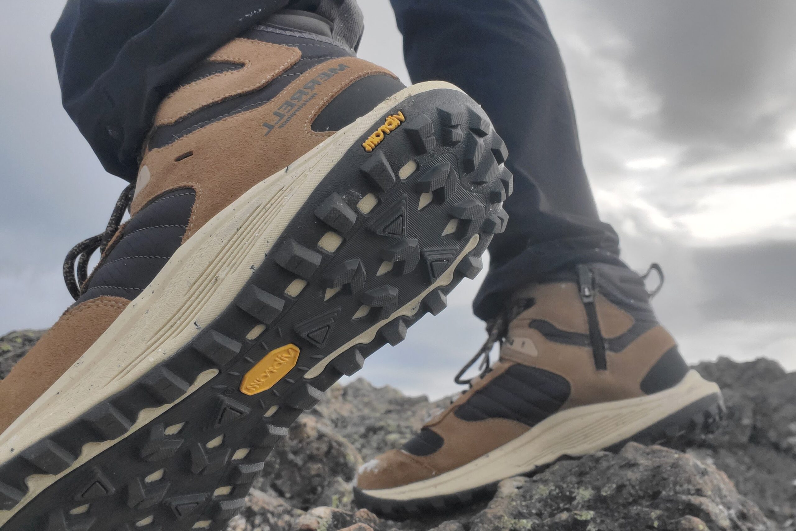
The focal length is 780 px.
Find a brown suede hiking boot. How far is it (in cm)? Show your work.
Pixel: (549, 395)
Edge pixels: (358, 500), (667, 331)
Size in the image = sqrt((667 - 358)**2 + (500 - 331)**2) = 352 px
Real size ~ 25.0 cm
Distance = focal length * real size / size in the image = 780 * 25.0 / 352 = 55.4 cm
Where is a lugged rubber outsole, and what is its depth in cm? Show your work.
Pixel: (653, 434)
Edge pixels: (360, 505), (723, 412)
Size in the image = sqrt((723 - 360)**2 + (505 - 412)**2) = 375 px
Real size ~ 26.2 cm
Distance = focal length * real size / size in the image = 780 * 26.2 / 375 = 54.5 cm
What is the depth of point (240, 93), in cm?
43.5
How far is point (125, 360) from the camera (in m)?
0.397
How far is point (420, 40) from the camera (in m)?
0.582
